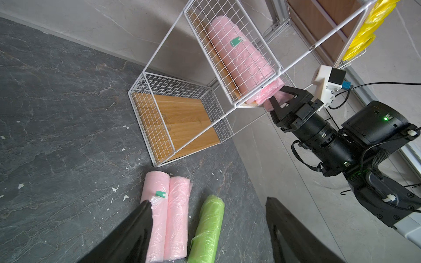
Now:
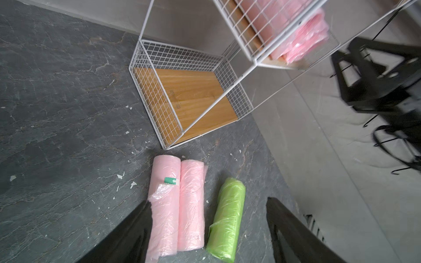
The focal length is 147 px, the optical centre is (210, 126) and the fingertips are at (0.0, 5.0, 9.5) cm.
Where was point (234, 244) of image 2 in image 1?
[213, 255]
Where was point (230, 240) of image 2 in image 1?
[210, 251]
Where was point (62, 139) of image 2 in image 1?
[66, 152]
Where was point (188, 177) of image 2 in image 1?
[176, 192]
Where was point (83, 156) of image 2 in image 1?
[84, 169]
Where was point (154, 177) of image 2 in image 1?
[146, 190]
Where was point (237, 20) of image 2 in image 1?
[223, 76]
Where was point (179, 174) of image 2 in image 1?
[168, 189]
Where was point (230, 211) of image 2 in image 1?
[210, 225]
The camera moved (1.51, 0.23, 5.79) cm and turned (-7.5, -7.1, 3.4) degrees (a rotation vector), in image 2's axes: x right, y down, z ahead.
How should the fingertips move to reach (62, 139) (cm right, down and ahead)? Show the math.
Match in image 1: (66, 152)
Lens distortion: small
Corrected for the turn = (66, 152) rotated by (7.5, 7.1, -3.4) degrees = (101, 138)
Parallax in x = 101 − 62 = 39 px
Pixels from centre = 101 − 210 = -109 px
Depth = (focal length × move right − pixels from centre × move ahead) / parallax = (147 × 1.51 − (-109) × 5.79) / 39 = (221.97 − (-631.11)) / 39 = 853.08 / 39 = 21.9 cm
Right of the camera = (x − centre x) × depth / focal length = (62 − 210) × 21.9 / 147 = -22.0 cm
Down from the camera = (y − centre y) × depth / focal length = (139 − 126) × 21.9 / 147 = 1.9 cm
Offset = (right, down, depth) − fingertips = (-22.0, 1.9, 21.9) − (0.0, 5.0, 9.5) = (-22.0, -3.1, 12.4) cm
Between the fingers? no
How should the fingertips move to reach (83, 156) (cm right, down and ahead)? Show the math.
Match in image 1: (84, 169)
Lens distortion: small
Corrected for the turn = (84, 169) rotated by (7.5, 7.1, -3.4) degrees = (118, 152)
Parallax in x = 118 − 83 = 35 px
Pixels from centre = 118 − 210 = -92 px
Depth = (focal length × move right − pixels from centre × move ahead) / parallax = (147 × 1.51 − (-92) × 5.79) / 35 = (221.97 − (-532.68)) / 35 = 754.65 / 35 = 21.6 cm
Right of the camera = (x − centre x) × depth / focal length = (83 − 210) × 21.6 / 147 = -18.7 cm
Down from the camera = (y − centre y) × depth / focal length = (156 − 126) × 21.6 / 147 = 4.4 cm
Offset = (right, down, depth) − fingertips = (-18.7, 4.4, 21.6) − (0.0, 5.0, 9.5) = (-18.7, -0.6, 12.1) cm
Between the fingers? no
